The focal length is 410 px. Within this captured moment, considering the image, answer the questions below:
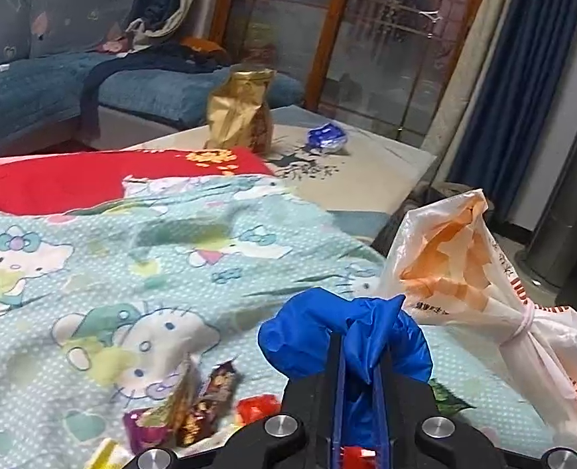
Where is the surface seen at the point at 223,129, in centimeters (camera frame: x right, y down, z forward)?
(-17.7, -27.5, 104.1)

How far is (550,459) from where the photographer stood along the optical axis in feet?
0.179

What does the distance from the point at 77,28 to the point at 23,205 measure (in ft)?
8.250

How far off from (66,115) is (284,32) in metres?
1.478

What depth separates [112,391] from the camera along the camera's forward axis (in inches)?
9.91

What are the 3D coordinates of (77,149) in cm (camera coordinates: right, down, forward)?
(-112.5, -44.2, 191.5)

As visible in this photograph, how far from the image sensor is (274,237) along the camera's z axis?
46.2 cm

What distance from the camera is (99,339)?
0.906ft

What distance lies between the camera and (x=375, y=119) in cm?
244.0

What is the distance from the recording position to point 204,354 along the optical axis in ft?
1.007

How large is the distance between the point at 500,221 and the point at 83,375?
7.187 ft

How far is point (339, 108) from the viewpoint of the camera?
252.3 cm

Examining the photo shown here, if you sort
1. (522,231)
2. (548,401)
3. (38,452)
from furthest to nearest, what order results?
(522,231) → (38,452) → (548,401)

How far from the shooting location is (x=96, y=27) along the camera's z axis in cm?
236.2

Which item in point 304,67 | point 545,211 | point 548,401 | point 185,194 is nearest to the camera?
point 548,401

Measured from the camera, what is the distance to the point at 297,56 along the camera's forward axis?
2.497 meters

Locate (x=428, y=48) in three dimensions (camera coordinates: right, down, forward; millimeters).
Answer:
(794, -1117, 2140)

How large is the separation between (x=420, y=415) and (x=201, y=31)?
9.470 ft

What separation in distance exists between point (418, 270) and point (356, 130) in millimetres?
1563

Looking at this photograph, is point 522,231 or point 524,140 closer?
point 524,140

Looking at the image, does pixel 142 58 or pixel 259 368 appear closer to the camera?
pixel 259 368

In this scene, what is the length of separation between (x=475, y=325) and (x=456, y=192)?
5.920 ft

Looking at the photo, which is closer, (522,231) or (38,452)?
(38,452)
